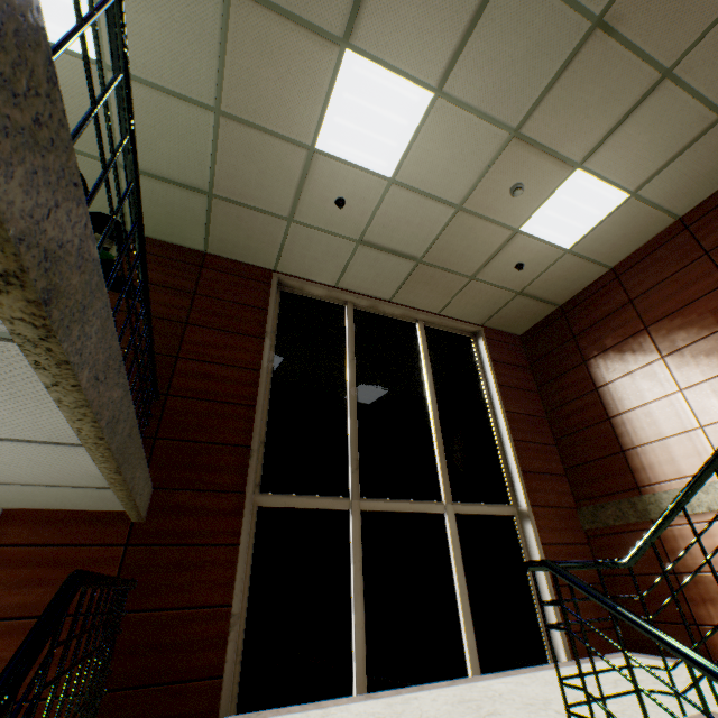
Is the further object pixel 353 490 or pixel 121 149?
pixel 353 490

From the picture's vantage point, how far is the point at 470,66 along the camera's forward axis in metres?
3.43

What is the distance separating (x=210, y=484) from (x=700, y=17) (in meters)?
6.33

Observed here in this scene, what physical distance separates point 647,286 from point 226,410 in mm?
6084

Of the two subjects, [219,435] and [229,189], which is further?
[229,189]

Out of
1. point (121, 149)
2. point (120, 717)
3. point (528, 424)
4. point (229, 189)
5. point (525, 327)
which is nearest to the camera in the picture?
point (121, 149)

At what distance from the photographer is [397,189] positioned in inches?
176

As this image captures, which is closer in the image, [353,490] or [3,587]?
[3,587]

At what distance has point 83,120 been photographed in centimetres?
123

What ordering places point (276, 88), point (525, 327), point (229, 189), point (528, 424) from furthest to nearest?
point (525, 327)
point (528, 424)
point (229, 189)
point (276, 88)

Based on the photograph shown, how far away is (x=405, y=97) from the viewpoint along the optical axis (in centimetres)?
362

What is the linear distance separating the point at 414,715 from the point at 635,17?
6.14 meters

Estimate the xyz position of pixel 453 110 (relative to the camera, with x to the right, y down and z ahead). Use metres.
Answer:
(0.99, -2.59, 3.74)

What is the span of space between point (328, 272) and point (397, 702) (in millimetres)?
5083

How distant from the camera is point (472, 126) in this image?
388 cm

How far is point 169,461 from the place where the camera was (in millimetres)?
3707

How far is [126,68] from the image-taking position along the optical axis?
1.44 meters

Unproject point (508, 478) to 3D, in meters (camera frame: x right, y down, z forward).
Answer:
(2.33, 1.86, 5.57)

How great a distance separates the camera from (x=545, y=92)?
3.64m

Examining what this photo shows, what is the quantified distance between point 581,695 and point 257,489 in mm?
3519

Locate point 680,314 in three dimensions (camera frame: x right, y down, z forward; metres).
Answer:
(4.29, -0.59, 4.79)

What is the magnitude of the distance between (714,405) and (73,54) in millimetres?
7674

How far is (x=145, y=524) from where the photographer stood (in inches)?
133
